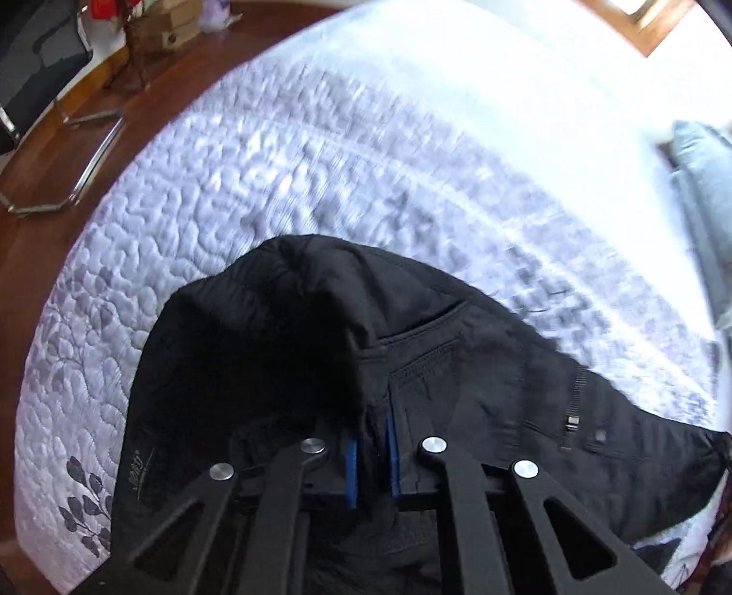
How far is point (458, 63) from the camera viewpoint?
17.47 inches

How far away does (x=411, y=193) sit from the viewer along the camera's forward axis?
0.28m

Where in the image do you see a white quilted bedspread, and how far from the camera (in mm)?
(323,165), 268 mm

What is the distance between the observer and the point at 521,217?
1.034ft

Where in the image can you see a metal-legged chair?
[37, 78]

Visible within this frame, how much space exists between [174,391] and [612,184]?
2.551 ft

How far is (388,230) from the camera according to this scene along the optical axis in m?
0.26

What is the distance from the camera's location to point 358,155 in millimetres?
282

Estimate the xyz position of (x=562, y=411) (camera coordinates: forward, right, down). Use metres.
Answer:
(0.176, 0.148, 0.084)

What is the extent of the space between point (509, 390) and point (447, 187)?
0.22 metres

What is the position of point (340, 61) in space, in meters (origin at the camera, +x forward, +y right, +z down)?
(0.350, -0.041, -0.362)

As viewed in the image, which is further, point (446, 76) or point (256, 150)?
point (446, 76)

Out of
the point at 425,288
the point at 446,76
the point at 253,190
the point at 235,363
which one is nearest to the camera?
the point at 235,363

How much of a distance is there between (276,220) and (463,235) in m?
0.17

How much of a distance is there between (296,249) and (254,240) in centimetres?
9.7

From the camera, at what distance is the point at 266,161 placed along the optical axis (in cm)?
25.6

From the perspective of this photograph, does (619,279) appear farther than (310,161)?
Yes

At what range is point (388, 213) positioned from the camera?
0.868 feet

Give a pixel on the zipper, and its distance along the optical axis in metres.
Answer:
(573, 417), 0.178 metres

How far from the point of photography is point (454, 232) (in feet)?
0.90
